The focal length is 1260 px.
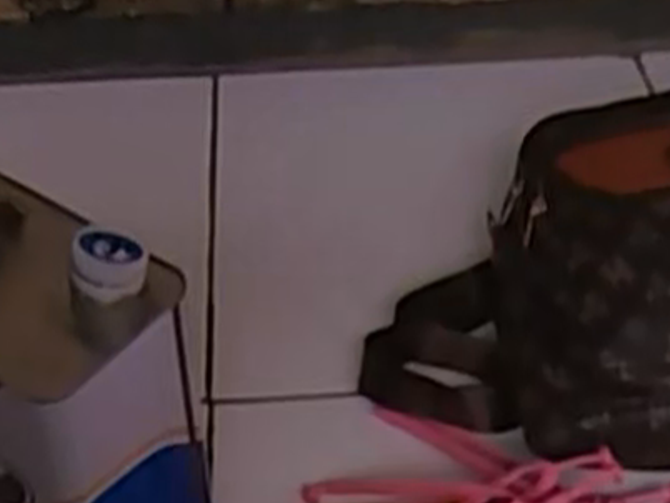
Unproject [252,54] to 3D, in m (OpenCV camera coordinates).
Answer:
(-0.074, -0.176, 1.119)

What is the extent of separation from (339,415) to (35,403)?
1.057ft

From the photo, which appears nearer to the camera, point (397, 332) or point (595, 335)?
point (595, 335)

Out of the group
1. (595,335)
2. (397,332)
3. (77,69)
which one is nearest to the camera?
(595,335)

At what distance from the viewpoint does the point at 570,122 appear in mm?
897

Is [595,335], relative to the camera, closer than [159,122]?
Yes

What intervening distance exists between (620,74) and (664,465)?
1.501ft

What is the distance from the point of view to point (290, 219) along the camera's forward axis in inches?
46.46

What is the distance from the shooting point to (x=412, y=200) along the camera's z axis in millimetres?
1164

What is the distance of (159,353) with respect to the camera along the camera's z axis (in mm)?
630

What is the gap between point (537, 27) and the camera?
1.12m

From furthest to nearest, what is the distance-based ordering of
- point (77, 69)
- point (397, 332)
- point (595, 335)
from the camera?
point (77, 69), point (397, 332), point (595, 335)

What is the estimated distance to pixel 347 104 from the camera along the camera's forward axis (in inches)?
45.02

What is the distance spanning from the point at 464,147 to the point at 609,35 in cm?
16.4

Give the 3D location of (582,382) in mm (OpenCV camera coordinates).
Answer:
(149, 78, 767)

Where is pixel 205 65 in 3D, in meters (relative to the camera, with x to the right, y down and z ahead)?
(-0.115, -0.166, 1.118)

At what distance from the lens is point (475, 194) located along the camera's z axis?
1169mm

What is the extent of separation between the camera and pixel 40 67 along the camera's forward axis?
1089mm

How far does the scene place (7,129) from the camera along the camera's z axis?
1.12 meters

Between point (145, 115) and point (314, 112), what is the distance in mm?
151

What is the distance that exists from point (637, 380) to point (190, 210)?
20.60 inches

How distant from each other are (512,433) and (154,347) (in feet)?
0.97
